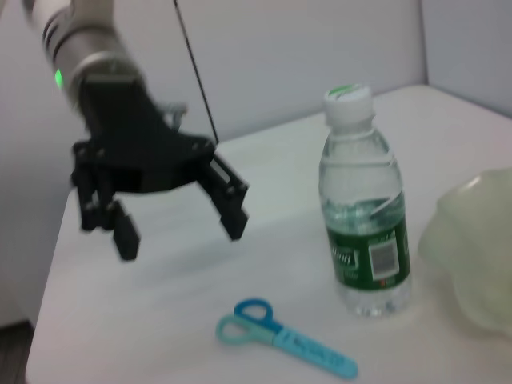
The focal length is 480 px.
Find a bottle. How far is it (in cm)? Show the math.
Location: (362, 194)
Edge pixels: (321, 207), (403, 194)
Size in pixels = sqrt((403 - 321)^2 + (207 - 194)^2) = 83 px
Physical size ≈ 5.7 cm
Depth = focal length * physical size / size in pixels = 480 * 5.7 / 83 = 33.0 cm
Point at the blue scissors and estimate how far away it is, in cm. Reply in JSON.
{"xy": [264, 330], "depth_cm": 38.0}
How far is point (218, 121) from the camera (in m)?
0.781
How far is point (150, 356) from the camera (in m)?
0.394
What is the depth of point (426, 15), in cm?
74.8
